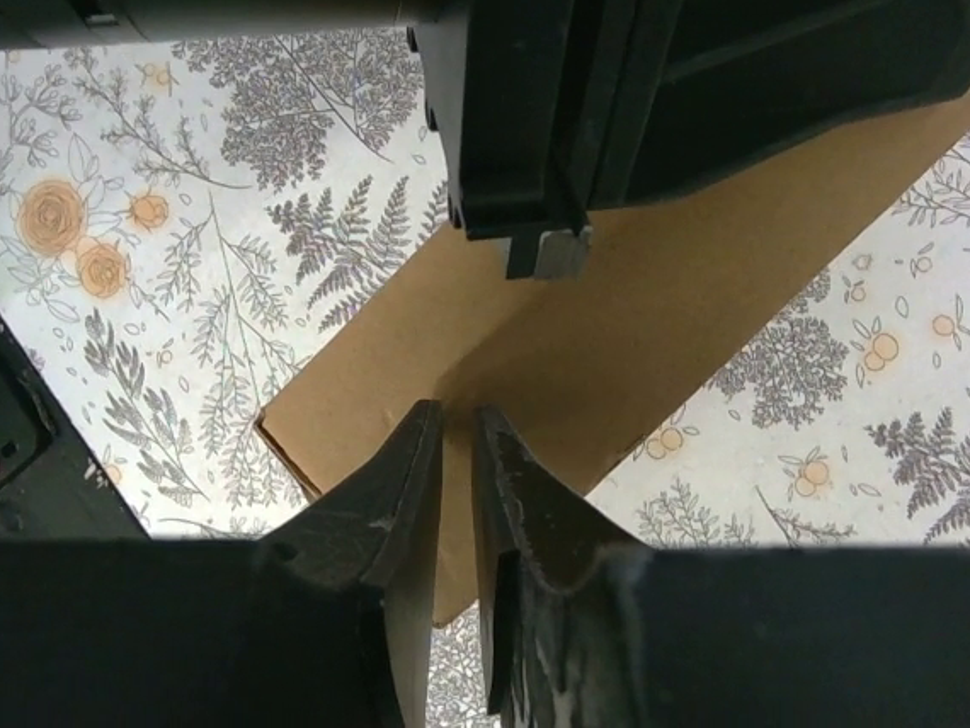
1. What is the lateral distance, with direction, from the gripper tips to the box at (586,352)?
2.6 cm to the right
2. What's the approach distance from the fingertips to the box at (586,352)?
1.0 cm
